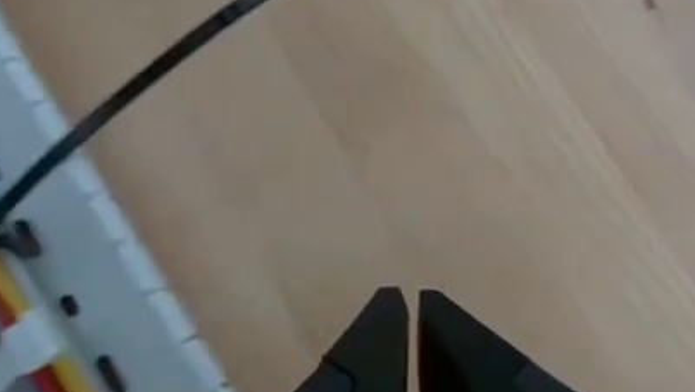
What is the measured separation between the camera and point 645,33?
22.1 cm

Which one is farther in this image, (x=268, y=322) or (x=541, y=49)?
(x=541, y=49)

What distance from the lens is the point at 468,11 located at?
0.710 feet

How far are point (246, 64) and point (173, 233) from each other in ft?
0.21

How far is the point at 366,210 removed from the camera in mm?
194

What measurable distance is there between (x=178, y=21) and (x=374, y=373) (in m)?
0.17

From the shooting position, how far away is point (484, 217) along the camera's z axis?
197mm

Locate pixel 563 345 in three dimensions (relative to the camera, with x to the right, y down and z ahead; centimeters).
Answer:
(7.4, 5.1, 18.9)

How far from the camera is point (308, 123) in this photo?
19.9cm

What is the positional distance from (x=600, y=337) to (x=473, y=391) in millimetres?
146

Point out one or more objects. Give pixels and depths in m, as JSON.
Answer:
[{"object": "black ziptie", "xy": [177, 54], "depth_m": 0.200}]

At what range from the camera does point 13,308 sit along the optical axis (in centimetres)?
16.4

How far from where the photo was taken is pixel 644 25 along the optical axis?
22.2 centimetres

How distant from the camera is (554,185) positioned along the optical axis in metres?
0.20

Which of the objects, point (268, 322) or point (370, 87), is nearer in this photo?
point (268, 322)

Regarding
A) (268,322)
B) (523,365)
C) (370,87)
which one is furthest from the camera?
(370,87)

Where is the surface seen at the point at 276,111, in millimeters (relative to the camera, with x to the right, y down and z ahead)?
(-25, -30, 200)

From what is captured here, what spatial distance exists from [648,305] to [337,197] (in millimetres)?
116
